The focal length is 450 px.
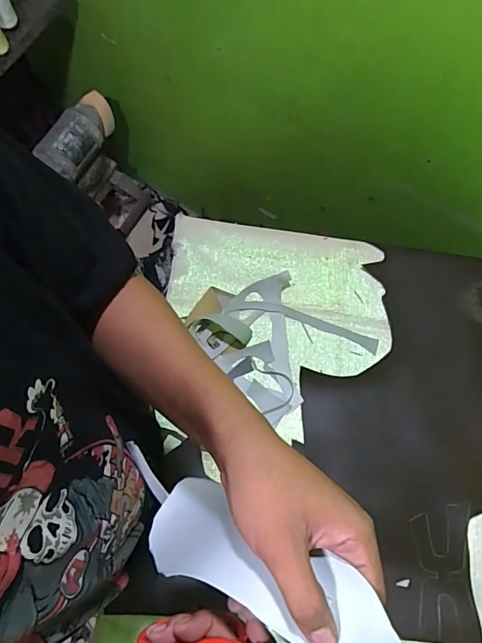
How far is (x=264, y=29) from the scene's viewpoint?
3.146 ft

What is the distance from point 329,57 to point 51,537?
0.937 meters

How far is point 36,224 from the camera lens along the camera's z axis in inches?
12.31

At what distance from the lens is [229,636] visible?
297mm

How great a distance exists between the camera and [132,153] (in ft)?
4.950

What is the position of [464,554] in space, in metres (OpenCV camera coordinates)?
(0.343, 0.358, 0.680)

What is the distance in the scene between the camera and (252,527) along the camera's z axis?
26.0cm

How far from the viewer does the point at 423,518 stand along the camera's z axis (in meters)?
0.701

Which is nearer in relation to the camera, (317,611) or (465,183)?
(317,611)

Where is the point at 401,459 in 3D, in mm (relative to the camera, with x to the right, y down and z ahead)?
(295, 256, 825)

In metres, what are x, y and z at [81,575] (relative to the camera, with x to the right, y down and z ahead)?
(-0.128, 0.204, 0.342)

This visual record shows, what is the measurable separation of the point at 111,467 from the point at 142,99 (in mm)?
1184

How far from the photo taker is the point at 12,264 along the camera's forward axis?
0.274 metres

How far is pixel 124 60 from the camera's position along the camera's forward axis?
121.7 centimetres

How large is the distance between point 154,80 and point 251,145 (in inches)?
12.36

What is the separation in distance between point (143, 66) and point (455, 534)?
4.175ft

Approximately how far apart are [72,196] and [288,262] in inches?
19.77

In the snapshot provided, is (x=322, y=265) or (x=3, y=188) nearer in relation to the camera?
(x=3, y=188)

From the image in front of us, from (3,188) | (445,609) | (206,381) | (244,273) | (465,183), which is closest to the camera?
(3,188)

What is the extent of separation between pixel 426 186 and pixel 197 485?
2.777 ft

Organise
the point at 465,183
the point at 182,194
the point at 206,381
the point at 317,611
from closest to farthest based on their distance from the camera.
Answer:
the point at 317,611
the point at 206,381
the point at 465,183
the point at 182,194

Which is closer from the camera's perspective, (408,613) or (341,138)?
(408,613)

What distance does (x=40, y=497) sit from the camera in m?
0.299
